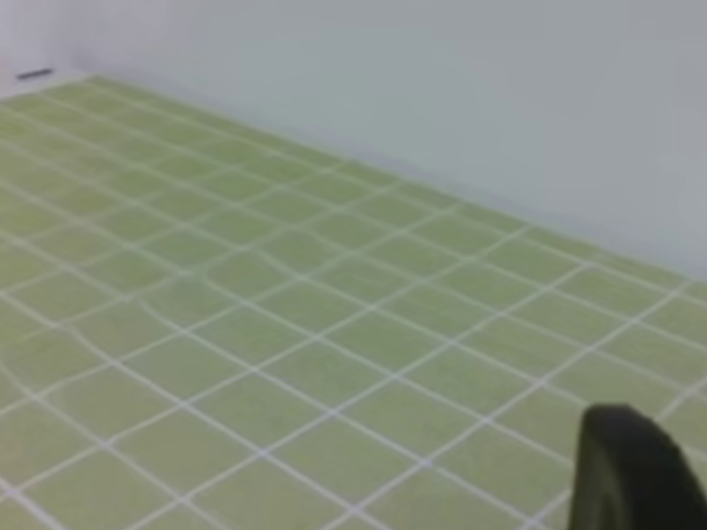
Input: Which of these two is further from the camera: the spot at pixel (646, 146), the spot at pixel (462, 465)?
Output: the spot at pixel (646, 146)
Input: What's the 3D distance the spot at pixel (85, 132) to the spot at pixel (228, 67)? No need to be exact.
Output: about 111 mm
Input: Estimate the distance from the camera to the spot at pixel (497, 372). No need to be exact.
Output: about 462 mm
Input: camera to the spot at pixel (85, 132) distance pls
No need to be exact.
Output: about 731 mm
